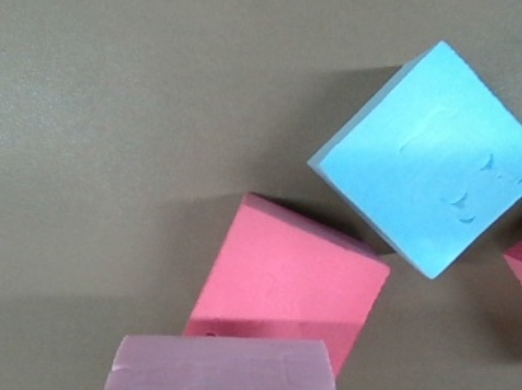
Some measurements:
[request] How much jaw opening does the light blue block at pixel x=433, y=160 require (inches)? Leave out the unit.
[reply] 2.4
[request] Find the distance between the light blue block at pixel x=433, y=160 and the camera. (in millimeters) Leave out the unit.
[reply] 206
